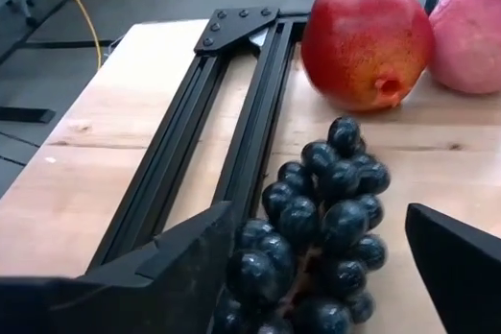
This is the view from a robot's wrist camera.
If the image's left-right axis were reversed, which side of the berries would the red fruit at (x=367, y=46) be on: right or left?
left
If the photo were read like a map with north at the top, which of the pink fruit at (x=492, y=36) or the berries would be further south?
the berries
If the pink fruit at (x=492, y=36) tows the berries behind it, which way is the pair heading in the image, right or left?
right
Should a rope on the pink fruit at (x=492, y=36) be pulled rightwards to centre it in the frame?
no
When handing tools across in bottom-to-top image order, which of the berries or the red fruit at (x=367, y=46) passes over last?
the red fruit
Suppose you list the objects from nearest to farthest relative to the camera. Is the berries listed later than the red fruit at (x=367, y=46)?
no
